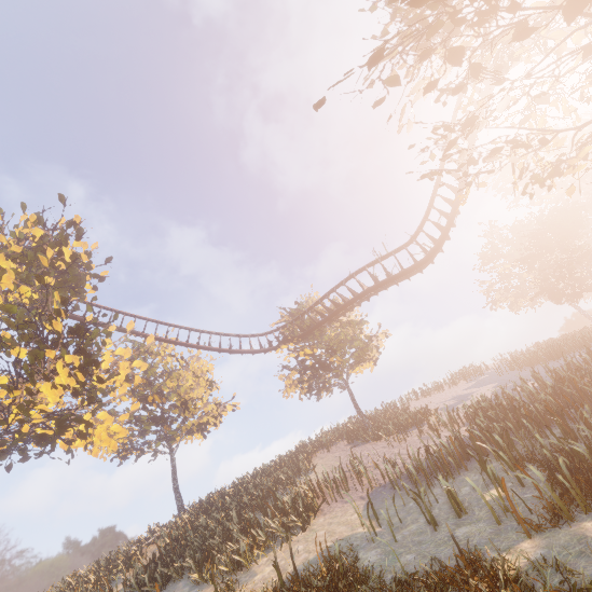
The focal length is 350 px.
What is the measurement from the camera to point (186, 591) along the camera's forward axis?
40.9ft

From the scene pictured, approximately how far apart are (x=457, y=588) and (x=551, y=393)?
10.4 m

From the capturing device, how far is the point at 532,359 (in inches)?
1194

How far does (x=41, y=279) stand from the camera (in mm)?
12386

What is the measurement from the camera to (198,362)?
29153mm

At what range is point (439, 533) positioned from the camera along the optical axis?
28.0 feet

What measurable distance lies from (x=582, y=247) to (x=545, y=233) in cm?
379

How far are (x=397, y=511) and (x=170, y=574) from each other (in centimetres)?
971

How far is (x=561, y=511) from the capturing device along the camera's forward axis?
6.61m

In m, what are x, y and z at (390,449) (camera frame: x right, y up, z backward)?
(5.13, -8.36, -19.64)

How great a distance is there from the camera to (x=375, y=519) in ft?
36.9

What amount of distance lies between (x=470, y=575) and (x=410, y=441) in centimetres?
1427

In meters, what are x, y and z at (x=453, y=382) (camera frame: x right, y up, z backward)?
(15.97, -8.74, -36.65)

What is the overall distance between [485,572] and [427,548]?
1974 mm

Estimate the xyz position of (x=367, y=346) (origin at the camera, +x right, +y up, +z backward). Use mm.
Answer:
(5356, -3828, -26912)

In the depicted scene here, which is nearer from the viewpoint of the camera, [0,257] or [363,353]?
[0,257]

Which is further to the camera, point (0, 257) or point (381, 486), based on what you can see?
point (0, 257)

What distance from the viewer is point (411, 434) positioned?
69.8 ft

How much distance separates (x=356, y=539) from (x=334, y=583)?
8.06 feet

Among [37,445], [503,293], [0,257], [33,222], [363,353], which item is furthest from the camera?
[503,293]

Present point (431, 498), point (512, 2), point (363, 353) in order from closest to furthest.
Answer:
point (512, 2) → point (431, 498) → point (363, 353)

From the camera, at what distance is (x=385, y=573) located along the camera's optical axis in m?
7.82

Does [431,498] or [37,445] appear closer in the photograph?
[431,498]
